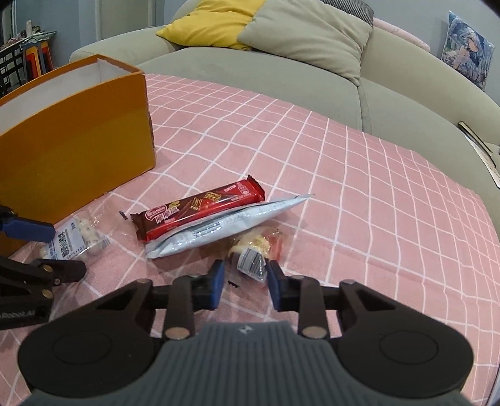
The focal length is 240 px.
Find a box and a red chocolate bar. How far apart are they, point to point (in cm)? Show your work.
Box: pixel (68, 140), depth ≈ 15.4 cm
Red chocolate bar: pixel (200, 207), depth ≈ 20.6 cm
Difference in the image plane ≈ 12.8 cm
Depth difference = 20.6 - 15.4 = 5.2 cm
Straight-line distance = √(difference in the image plane² + depth difference²) = √(12.8² + 5.2²) = 13.8 cm
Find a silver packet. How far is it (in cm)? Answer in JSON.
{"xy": [225, 226], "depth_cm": 15.9}
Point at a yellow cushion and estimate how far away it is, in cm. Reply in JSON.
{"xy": [212, 22], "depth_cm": 67.8}
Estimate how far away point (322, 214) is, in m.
0.235
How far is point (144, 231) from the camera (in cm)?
18.6
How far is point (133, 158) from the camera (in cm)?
22.3
